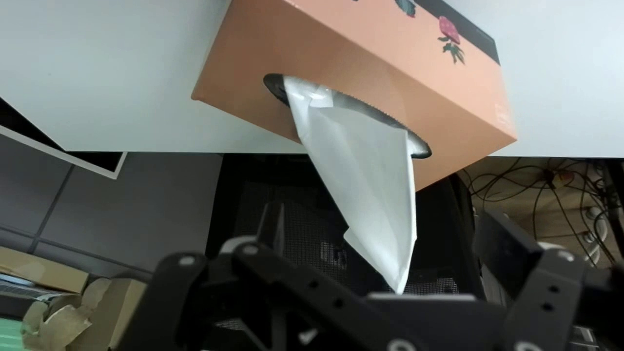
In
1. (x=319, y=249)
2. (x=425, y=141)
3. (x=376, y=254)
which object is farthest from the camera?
(x=319, y=249)

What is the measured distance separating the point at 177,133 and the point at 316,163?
34.4 centimetres

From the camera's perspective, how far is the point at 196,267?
104 mm

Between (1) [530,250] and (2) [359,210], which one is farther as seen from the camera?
(2) [359,210]

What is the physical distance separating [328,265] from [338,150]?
0.488 metres

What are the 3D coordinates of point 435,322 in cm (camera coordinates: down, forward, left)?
(3.5, 8.7, -3.0)

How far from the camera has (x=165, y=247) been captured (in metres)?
1.319

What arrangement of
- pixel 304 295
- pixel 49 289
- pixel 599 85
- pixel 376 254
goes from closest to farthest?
1. pixel 304 295
2. pixel 376 254
3. pixel 599 85
4. pixel 49 289

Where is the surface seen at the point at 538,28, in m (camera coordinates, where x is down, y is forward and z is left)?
(-0.139, 0.332, -0.209)

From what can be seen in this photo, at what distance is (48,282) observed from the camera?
3.334ft

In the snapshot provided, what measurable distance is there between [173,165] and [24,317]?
676 mm

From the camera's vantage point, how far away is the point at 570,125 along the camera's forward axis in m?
0.439

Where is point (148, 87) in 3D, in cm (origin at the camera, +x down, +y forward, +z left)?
(-11.3, 44.7, 20.6)

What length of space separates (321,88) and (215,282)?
0.177m

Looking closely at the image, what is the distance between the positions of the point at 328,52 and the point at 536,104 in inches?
12.17

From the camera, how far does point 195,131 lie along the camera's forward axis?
518 millimetres

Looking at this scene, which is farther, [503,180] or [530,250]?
[503,180]

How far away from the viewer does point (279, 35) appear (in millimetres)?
219

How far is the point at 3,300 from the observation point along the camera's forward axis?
1.145 meters

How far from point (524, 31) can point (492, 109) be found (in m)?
0.115

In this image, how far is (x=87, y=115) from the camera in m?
0.509

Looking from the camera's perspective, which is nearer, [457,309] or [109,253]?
[457,309]

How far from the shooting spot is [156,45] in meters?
0.390
